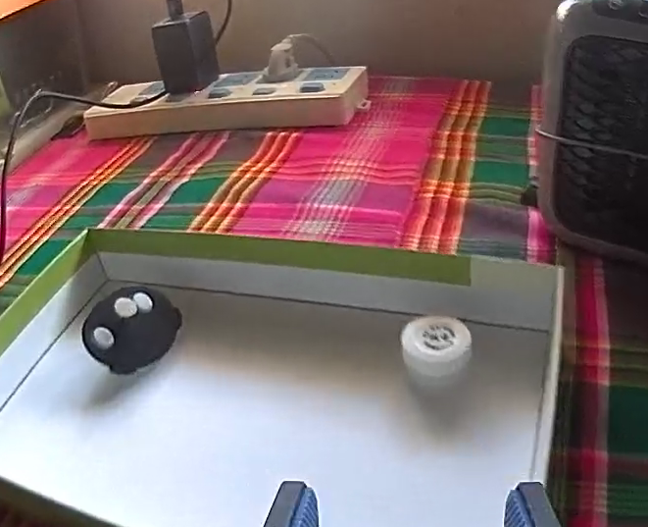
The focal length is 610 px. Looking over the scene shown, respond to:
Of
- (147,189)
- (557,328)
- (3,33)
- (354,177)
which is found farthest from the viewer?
(3,33)

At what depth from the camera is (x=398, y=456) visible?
206 mm

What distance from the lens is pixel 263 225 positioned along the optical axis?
35.0cm

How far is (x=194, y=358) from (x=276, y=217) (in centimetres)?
11.8

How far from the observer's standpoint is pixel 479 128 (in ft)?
1.411

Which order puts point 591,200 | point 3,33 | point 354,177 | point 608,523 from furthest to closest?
point 3,33 → point 354,177 → point 591,200 → point 608,523

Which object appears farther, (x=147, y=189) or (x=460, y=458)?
(x=147, y=189)

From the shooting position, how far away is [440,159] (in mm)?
393

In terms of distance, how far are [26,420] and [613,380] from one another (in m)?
0.257

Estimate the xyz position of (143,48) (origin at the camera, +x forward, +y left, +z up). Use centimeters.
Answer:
(67.0, 21.8, 25.9)

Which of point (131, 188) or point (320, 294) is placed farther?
point (131, 188)

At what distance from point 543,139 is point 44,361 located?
0.871 ft

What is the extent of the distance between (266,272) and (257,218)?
3.30 inches

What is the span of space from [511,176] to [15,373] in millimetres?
306

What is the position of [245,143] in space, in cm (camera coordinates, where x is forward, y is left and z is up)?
(45.4, 6.1, 9.2)

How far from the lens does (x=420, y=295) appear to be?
0.256 m

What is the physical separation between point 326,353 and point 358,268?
3.9 cm

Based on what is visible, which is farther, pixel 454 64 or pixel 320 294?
pixel 454 64

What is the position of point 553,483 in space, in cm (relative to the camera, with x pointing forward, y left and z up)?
(18.8, -7.9, -7.5)

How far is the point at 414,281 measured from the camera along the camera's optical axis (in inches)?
9.94

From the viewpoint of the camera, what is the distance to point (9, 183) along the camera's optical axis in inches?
19.51

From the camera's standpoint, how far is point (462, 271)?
24.1 centimetres

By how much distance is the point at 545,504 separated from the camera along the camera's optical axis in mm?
98
